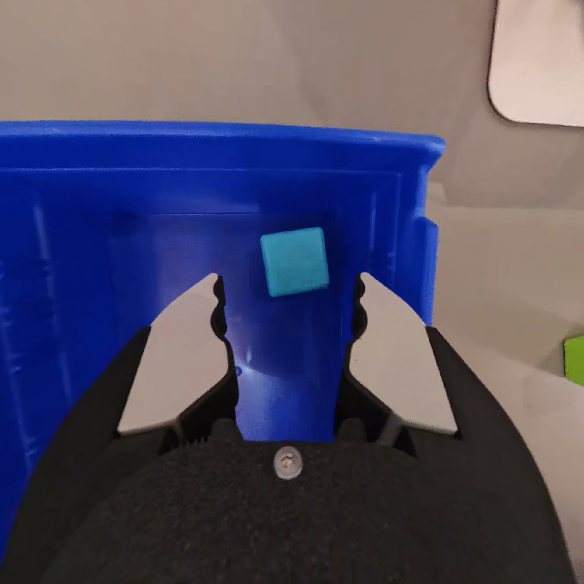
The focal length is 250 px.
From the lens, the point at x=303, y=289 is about 164 mm away.
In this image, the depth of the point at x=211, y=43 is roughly 179 mm.
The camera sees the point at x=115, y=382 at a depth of 69 mm.
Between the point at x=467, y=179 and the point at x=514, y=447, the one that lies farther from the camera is the point at x=467, y=179.
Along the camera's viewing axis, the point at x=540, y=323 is 227 mm out.
